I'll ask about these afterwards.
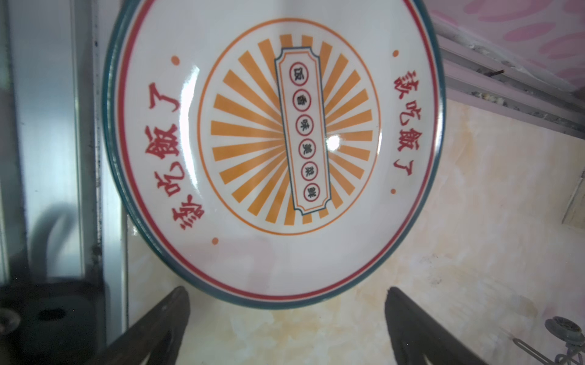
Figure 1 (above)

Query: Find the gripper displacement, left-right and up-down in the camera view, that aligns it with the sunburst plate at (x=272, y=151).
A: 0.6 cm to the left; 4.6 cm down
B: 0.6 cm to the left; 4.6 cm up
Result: B
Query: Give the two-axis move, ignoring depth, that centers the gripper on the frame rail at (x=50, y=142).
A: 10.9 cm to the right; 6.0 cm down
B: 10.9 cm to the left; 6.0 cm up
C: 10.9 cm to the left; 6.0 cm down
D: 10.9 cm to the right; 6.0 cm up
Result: B
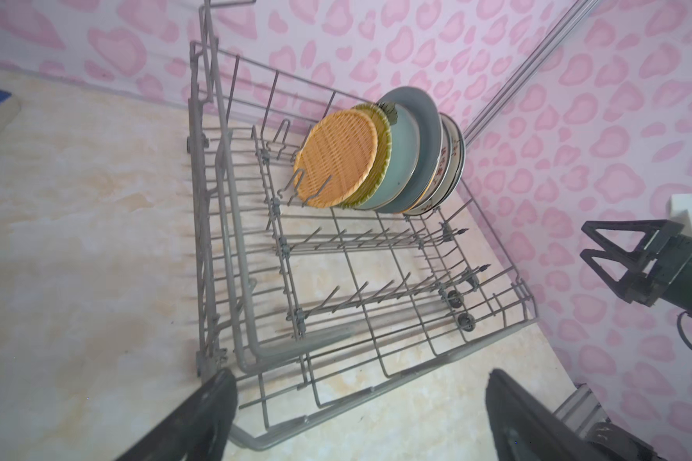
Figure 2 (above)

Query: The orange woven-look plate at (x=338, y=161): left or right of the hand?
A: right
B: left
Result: B
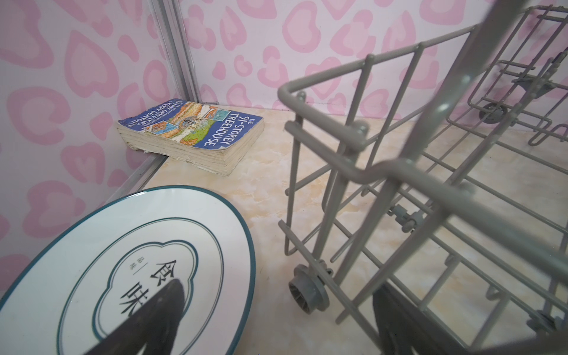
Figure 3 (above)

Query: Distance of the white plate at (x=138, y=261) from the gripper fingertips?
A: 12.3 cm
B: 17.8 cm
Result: B
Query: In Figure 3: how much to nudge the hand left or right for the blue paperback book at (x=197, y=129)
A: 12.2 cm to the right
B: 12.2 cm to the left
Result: B
